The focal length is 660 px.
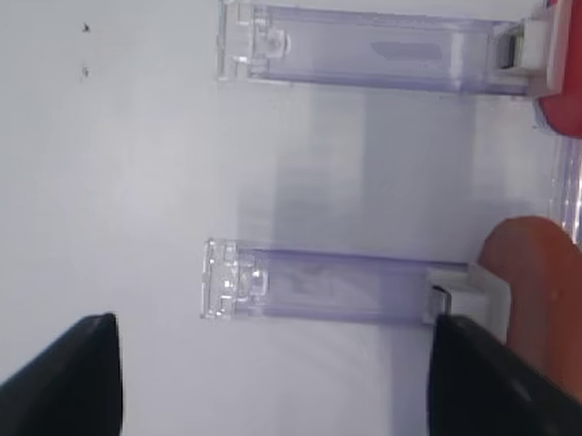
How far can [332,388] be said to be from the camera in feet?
1.09

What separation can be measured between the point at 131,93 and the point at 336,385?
17.4 cm

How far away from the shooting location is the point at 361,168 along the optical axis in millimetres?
317

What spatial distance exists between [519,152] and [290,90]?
113 millimetres

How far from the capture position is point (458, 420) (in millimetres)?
105

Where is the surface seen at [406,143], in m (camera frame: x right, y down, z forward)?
(0.055, -0.036, 0.315)

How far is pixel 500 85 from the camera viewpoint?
310 millimetres

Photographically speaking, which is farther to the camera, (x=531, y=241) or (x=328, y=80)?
(x=328, y=80)

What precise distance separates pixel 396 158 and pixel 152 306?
138mm

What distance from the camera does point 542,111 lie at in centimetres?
29.1

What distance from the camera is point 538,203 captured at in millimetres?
322

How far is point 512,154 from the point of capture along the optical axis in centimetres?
31.7

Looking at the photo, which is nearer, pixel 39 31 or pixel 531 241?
pixel 531 241

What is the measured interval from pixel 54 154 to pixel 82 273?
0.195ft

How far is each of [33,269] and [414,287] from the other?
0.608 ft

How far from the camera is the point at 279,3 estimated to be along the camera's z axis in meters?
0.30

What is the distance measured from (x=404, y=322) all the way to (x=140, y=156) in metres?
0.15

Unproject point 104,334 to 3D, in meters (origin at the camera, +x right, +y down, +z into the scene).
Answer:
(-0.030, 0.019, 0.108)

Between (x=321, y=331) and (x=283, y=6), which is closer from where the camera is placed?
(x=283, y=6)

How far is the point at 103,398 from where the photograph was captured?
10.7cm

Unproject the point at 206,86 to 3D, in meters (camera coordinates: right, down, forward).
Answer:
(-0.040, -0.062, 0.309)
